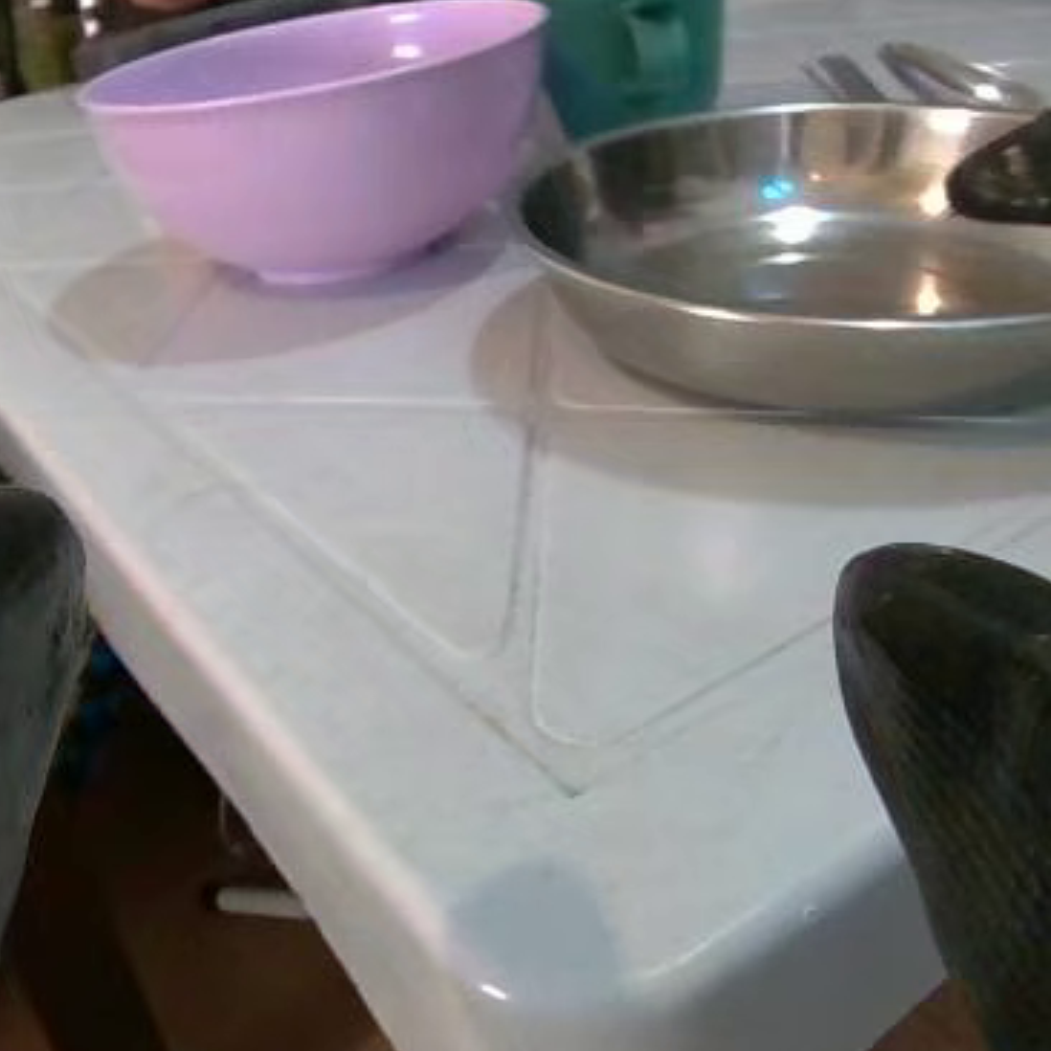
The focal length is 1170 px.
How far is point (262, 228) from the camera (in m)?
0.33
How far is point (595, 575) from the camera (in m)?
0.21
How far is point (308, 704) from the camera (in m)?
0.19
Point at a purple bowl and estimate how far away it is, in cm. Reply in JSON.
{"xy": [314, 150], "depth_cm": 30.7}
